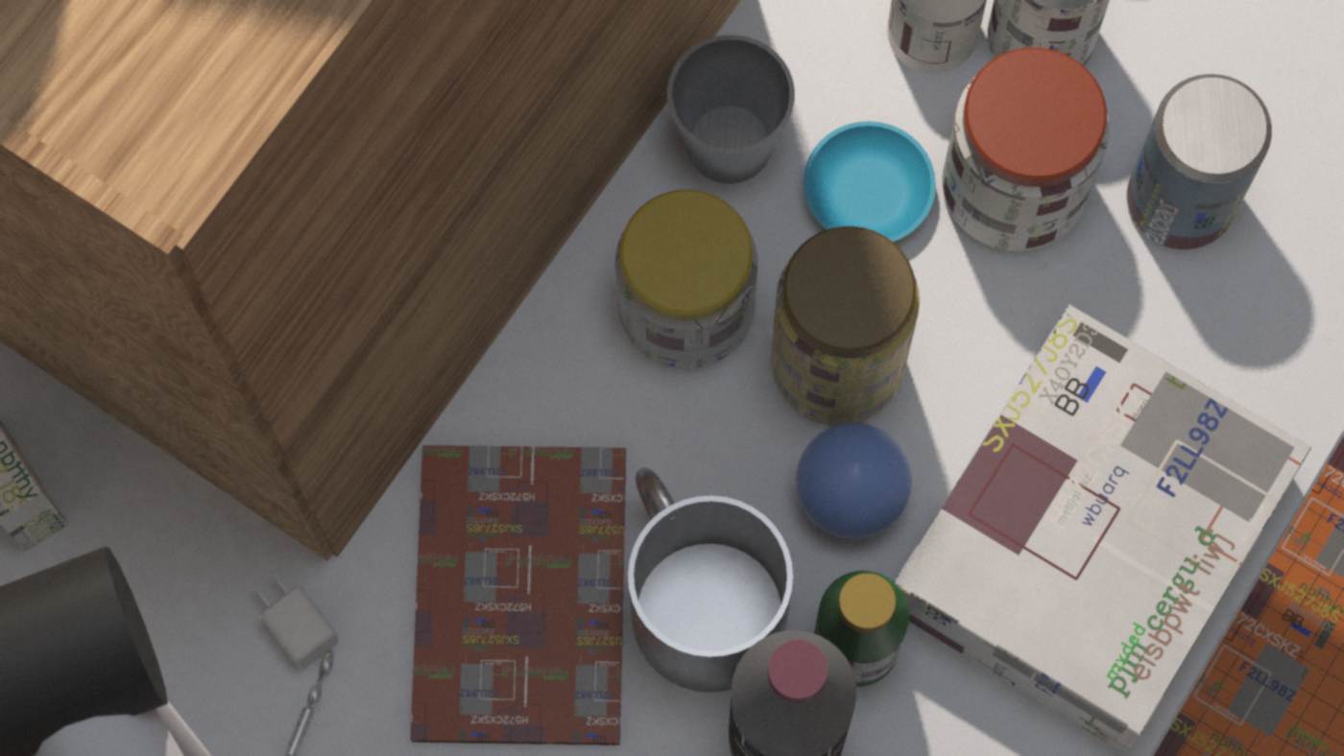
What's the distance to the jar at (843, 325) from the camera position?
1.60 m
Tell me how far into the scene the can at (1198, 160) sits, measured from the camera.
1.65 m
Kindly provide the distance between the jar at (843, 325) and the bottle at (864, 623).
0.16 m
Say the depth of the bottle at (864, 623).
1.58 m
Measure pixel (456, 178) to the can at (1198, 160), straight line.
0.44 m
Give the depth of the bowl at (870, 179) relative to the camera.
1.77 m
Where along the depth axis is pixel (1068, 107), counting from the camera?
1.66 m
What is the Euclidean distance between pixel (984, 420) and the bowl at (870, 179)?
0.16 m
